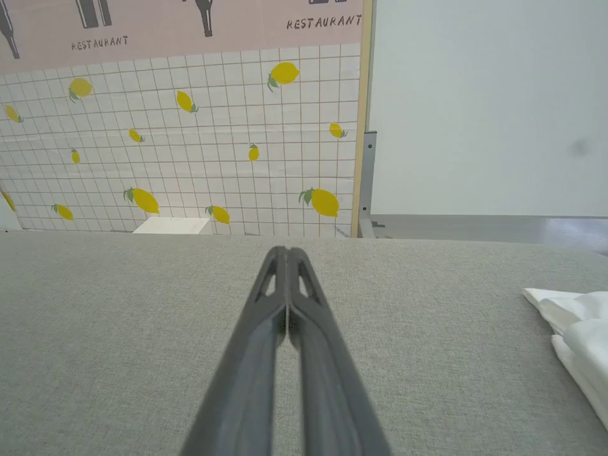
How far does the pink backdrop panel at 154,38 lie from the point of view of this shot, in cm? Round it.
It's about 77 centimetres away.
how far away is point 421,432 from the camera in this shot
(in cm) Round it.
Around 21 centimetres.
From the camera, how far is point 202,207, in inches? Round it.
About 39 inches.
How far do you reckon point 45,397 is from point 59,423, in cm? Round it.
I get 3 centimetres.
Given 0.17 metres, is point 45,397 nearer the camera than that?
nope
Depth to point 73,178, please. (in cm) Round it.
The camera is 99 centimetres from point 73,178.
